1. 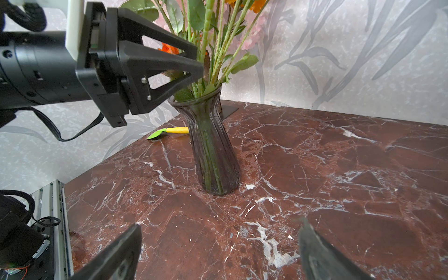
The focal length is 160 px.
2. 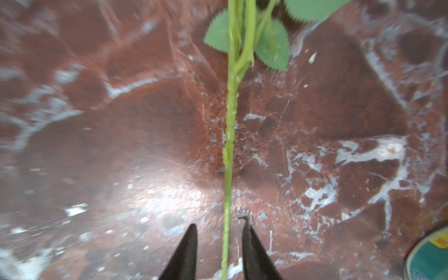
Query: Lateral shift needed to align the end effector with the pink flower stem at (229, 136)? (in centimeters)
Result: right by 0.6
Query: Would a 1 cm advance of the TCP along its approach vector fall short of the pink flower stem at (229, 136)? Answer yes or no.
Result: Yes.
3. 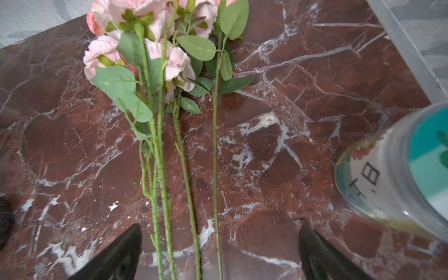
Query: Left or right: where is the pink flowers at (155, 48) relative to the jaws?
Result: left
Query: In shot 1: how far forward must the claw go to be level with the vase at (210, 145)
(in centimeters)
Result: 19.6
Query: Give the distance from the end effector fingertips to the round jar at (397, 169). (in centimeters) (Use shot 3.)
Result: 12.1
